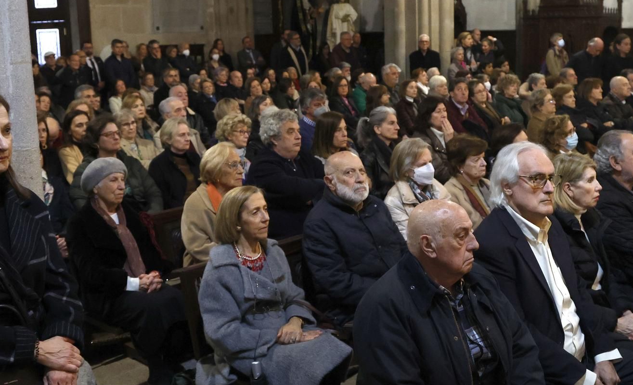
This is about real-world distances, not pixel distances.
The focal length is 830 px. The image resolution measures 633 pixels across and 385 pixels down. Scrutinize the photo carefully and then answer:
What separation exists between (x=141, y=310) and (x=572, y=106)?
574 cm

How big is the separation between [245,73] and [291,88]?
193 centimetres

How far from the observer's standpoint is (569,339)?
11.2ft

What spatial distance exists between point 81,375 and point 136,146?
377 centimetres

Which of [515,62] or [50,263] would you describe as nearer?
[50,263]

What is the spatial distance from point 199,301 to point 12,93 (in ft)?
3.89

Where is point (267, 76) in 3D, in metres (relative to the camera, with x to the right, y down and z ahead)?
(-0.70, -1.68, 12.10)

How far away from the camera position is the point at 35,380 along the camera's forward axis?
2471 mm

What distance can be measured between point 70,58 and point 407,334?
10349 mm

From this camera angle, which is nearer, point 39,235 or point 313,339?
point 39,235

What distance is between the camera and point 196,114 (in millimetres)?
9098

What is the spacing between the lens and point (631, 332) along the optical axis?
3.77 meters

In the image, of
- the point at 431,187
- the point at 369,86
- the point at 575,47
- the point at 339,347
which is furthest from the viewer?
the point at 575,47

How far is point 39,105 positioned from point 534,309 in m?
5.87

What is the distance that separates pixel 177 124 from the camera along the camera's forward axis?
20.0 feet

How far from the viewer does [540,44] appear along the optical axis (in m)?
16.5

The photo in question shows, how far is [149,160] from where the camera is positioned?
6.77m

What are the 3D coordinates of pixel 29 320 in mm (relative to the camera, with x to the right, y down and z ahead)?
(-868, 387, 2537)

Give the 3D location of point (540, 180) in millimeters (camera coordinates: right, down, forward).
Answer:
(927, -51, 3430)

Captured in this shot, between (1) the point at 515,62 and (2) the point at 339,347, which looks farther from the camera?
(1) the point at 515,62

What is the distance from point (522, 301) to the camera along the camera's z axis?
11.0 ft

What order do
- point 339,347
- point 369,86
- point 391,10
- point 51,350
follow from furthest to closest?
point 391,10
point 369,86
point 339,347
point 51,350

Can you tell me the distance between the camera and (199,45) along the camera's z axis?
1510 centimetres
